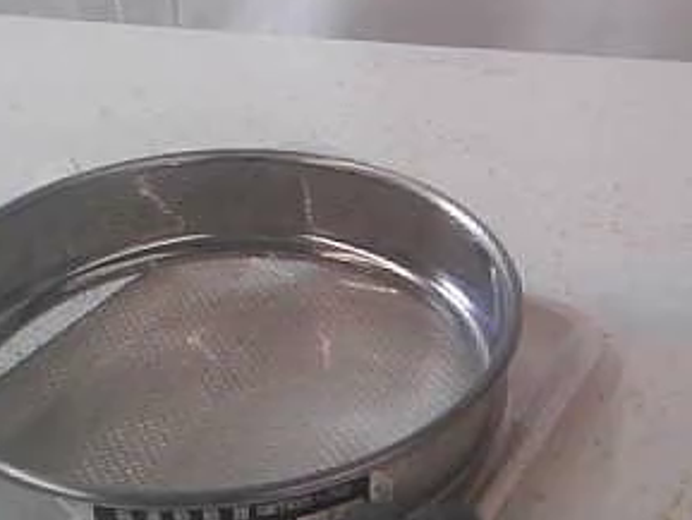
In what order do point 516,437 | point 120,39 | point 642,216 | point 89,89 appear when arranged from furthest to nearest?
point 120,39 > point 89,89 > point 642,216 > point 516,437

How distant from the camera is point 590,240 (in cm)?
52.4

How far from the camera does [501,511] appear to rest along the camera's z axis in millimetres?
378

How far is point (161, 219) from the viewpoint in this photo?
19.41 inches

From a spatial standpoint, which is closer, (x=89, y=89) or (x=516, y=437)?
(x=516, y=437)

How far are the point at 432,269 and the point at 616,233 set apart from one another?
0.112 meters

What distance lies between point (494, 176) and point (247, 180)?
0.488 feet

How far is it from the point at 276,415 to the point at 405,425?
0.156 ft

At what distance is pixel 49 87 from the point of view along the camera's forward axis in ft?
2.394

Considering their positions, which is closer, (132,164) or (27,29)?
(132,164)

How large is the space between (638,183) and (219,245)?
20.8 centimetres

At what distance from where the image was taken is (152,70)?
74.7 centimetres

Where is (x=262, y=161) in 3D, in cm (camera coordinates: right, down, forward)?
(-3.4, -4.0, 48.7)

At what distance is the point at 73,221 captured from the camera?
0.471m

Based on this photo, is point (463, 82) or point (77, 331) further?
point (463, 82)

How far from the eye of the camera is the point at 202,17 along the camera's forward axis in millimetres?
886

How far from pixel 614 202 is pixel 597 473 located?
0.195 m

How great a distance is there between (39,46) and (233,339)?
403 mm

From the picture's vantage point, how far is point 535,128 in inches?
24.81

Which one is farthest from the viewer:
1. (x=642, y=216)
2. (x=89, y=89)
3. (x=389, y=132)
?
(x=89, y=89)

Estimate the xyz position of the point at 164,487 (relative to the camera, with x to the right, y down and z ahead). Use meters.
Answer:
(-0.060, 0.076, 0.394)

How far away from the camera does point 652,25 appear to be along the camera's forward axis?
76.3 cm

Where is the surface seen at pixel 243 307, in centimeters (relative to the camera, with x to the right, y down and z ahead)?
(-4.2, 2.0, 48.6)
